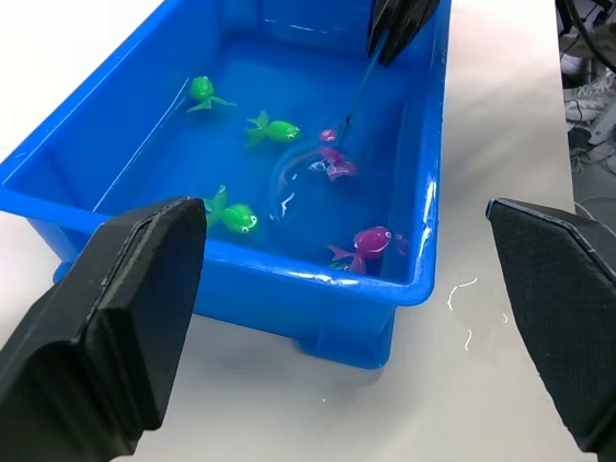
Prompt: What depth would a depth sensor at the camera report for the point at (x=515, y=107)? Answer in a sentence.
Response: Seen from the camera, the point at (x=515, y=107) lies at a depth of 34.2 centimeters.

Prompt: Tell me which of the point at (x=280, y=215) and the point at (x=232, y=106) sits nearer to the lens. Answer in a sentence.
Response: The nearer to the camera, of the point at (x=280, y=215) and the point at (x=232, y=106), is the point at (x=280, y=215).

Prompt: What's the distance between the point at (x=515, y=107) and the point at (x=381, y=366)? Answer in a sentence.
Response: The straight-line distance between the point at (x=515, y=107) and the point at (x=381, y=366) is 25.9 centimeters.

